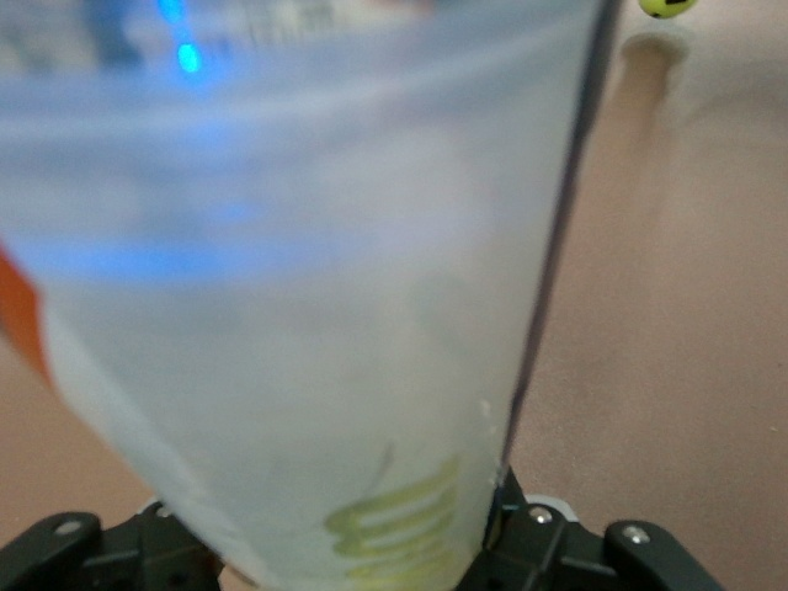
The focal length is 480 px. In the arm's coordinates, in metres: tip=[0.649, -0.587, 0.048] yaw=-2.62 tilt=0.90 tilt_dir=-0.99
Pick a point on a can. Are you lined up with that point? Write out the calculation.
Can: pixel (309, 283)
Where the gripper would land if it went straight down: (367, 481)
Error right in the picture ≈ -0.009 m
Error up in the picture ≈ 0.028 m
Picture right, in the arm's axes = (cos(yaw), sin(yaw)) = (cos(-2.62), sin(-2.62)) = (-0.867, -0.498)
Picture up, in the arm's axes = (-sin(yaw), cos(yaw)) = (0.498, -0.867)
Move = error right × picture right + error up × picture up = -0.009 × (-0.867, -0.498) + 0.028 × (0.498, -0.867) = (0.022, -0.020) m
Goal = tip + move = (0.649, -0.587) + (0.022, -0.020) = (0.671, -0.607) m
Distance to move = √(0.022² + (-0.020)²) = 0.030 m
Lined up (within 0.02 m)? 0.030 ≥ 0.02, so no
